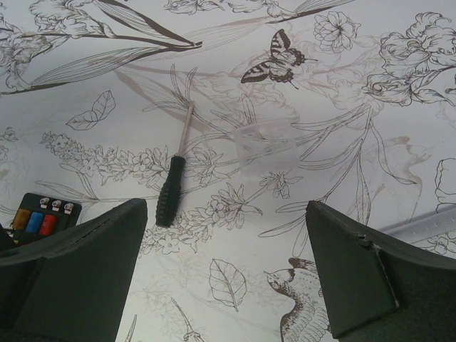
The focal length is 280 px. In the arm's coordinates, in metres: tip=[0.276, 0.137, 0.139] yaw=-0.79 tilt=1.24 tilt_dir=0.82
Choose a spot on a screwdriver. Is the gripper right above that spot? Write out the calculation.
Screwdriver: at (169, 194)
Going straight down, the gripper lands at: (240, 239)
Gap right in the picture ≈ -0.068 m
Gap up in the picture ≈ 0.042 m
Picture right, in the arm's axes = (cos(yaw), sin(yaw)) = (cos(-0.79), sin(-0.79)) = (0.704, -0.710)
Picture up, in the arm's axes = (-sin(yaw), cos(yaw)) = (0.710, 0.704)
Move = gap right * picture right + gap up * picture up = -0.068 * (0.704, -0.710) + 0.042 * (0.710, 0.704) = (-0.018, 0.078) m
Goal = tip + move = (0.276, 0.137) + (-0.018, 0.078) = (0.258, 0.215) m
Distance to move = sqrt((-0.018)^2 + 0.078^2) = 0.080 m
Lined up (within 0.02 m)? 0.080 >= 0.02, so no
